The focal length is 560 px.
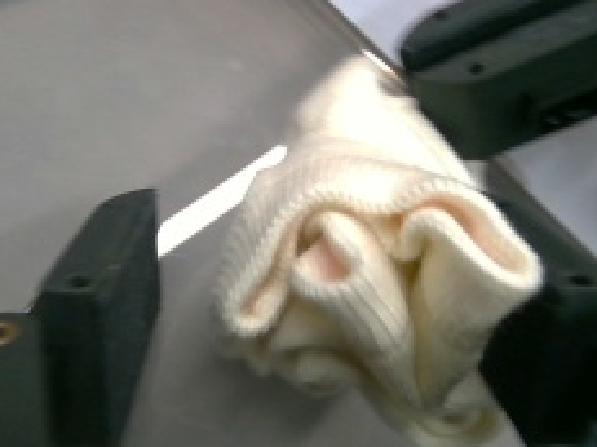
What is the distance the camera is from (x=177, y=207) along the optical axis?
0.399 feet

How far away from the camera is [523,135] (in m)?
0.106

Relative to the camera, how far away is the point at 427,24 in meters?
0.106

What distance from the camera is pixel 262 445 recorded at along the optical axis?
0.105 m

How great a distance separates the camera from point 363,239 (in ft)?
0.248

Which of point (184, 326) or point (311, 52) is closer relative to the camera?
point (184, 326)

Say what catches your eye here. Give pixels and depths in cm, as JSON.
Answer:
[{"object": "roll", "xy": [365, 264], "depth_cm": 7.4}]

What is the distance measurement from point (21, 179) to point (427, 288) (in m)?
0.084

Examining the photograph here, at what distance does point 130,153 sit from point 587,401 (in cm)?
9.7

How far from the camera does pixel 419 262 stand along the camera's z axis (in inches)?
3.03

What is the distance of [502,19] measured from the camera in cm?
10.5

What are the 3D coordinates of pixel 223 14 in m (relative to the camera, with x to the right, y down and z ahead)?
(-0.021, -0.059, 0.155)

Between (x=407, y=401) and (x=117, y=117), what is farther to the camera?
(x=117, y=117)

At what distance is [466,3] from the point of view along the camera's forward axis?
0.346 ft

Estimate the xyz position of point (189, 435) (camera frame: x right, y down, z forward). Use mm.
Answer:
(-20, 38, 101)

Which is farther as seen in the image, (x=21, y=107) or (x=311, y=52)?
(x=311, y=52)

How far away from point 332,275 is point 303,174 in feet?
0.053
